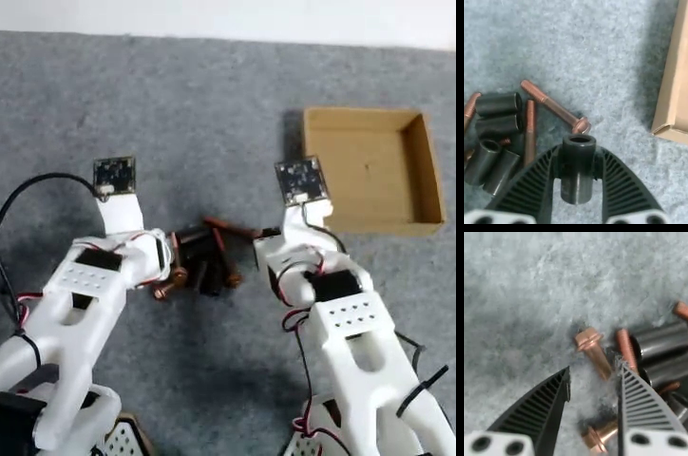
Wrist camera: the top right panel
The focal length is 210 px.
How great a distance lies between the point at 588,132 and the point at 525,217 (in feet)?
0.361

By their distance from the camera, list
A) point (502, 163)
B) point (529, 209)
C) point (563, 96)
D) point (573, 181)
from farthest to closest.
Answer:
1. point (563, 96)
2. point (502, 163)
3. point (573, 181)
4. point (529, 209)

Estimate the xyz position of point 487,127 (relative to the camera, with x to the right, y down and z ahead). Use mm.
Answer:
(-70, 12, 174)

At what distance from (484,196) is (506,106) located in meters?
0.074

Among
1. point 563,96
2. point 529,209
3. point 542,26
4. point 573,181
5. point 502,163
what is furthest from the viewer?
point 542,26

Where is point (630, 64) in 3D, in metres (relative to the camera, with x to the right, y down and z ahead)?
(0.051, -0.045, 0.195)

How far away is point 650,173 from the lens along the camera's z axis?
0.168 m

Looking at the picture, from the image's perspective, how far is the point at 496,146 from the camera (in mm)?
168

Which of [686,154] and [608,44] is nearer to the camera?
[686,154]

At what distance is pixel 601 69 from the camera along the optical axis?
0.641 feet

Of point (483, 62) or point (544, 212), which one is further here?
point (483, 62)

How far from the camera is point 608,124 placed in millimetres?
181

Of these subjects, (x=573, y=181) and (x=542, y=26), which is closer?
(x=573, y=181)

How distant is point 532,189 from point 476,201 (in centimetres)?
11.1

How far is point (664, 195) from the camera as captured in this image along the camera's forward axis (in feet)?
0.534

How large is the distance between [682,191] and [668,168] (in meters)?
0.020

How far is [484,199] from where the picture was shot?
17.4 centimetres

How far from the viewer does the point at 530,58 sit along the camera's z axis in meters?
0.203

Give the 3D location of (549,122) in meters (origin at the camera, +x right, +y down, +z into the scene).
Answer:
(-0.023, 0.009, 0.186)

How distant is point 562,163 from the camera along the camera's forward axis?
0.122 m

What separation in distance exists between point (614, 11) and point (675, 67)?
10.0 cm

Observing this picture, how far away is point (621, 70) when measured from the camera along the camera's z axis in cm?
19.4
